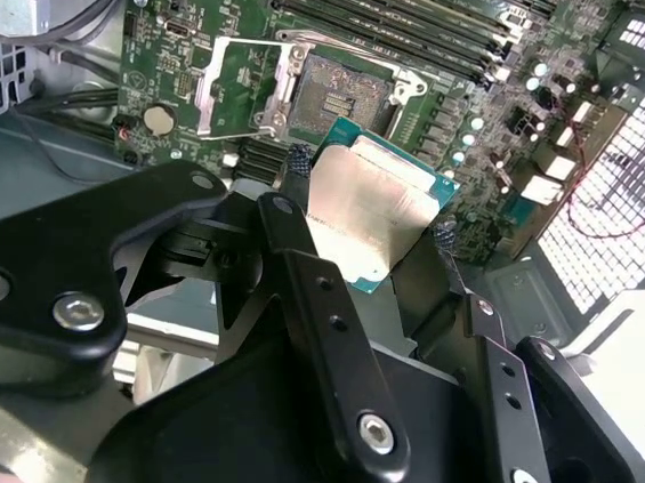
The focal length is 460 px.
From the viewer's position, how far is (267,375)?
0.07m

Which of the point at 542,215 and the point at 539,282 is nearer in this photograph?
the point at 539,282

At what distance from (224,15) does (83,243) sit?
0.25 metres

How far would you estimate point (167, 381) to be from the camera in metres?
0.40

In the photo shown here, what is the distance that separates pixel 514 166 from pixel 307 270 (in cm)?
28.4

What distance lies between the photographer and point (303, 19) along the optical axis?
275 mm

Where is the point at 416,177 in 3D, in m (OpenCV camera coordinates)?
(0.030, -0.020, 0.144)

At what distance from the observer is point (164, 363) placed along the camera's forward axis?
42.0 cm

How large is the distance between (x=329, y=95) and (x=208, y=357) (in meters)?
0.18

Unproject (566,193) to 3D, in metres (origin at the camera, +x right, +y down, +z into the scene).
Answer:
(0.165, -0.032, 0.303)

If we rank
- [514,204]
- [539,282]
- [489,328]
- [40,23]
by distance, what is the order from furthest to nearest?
[514,204]
[539,282]
[40,23]
[489,328]

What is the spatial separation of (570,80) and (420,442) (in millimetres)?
290

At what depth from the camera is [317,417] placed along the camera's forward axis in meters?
0.06

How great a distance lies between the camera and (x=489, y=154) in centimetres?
32.3

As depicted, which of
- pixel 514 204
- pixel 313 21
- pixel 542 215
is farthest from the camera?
pixel 514 204

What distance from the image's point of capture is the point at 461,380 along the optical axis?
0.09 m

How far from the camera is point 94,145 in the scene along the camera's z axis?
0.34 metres

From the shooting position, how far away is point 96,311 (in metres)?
0.06

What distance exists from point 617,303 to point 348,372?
21.5 cm

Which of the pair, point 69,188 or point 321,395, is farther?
point 69,188

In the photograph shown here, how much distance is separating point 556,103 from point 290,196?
24.7 centimetres

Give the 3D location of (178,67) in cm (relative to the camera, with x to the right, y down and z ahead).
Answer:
(-9.4, -11.3, 29.6)

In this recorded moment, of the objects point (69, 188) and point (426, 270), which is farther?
point (69, 188)
